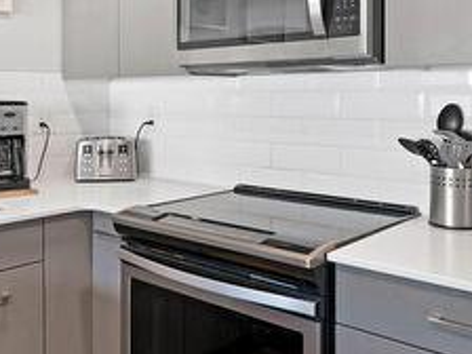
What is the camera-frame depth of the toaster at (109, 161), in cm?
259.0
